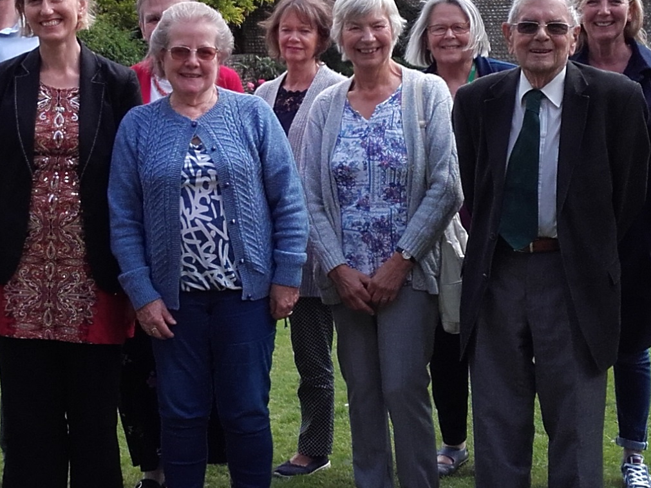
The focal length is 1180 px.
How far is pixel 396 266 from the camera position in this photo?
3803mm

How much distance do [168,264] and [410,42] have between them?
154 cm

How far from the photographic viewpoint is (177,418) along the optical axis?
12.3 feet

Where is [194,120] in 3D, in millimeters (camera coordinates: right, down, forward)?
(-411, -388, 3655)

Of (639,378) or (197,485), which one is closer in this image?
(197,485)

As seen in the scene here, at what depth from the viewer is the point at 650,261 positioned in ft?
13.4

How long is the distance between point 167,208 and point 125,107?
450mm

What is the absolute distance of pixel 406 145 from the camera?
387cm

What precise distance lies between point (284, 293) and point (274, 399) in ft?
8.11

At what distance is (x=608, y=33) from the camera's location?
4.40 meters

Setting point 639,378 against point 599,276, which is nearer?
point 599,276

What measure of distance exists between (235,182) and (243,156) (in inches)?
3.5

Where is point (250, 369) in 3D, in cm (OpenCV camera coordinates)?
(-24, 39, 371)

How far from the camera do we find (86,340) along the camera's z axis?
12.3 feet

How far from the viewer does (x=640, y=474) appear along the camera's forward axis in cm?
463

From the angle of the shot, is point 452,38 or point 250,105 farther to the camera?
point 452,38

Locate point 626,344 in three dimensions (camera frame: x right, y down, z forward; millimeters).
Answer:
(1041, 344, 4241)

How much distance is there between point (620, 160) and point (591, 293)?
0.41 meters

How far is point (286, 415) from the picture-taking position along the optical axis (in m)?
5.76

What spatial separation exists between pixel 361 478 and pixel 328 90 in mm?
1334

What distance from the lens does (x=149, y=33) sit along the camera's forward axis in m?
4.13
